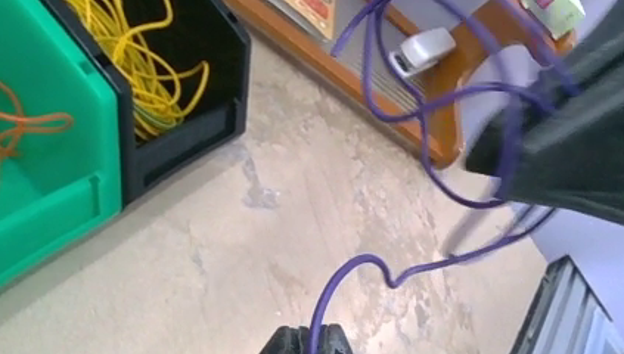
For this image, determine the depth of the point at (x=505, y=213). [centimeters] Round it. 72 cm
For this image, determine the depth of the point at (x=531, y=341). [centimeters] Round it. 60 cm
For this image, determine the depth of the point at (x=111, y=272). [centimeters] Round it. 34 cm
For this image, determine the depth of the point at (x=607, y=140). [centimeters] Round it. 14 cm
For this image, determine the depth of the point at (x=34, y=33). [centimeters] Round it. 29 cm
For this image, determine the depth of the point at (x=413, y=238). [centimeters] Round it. 56 cm
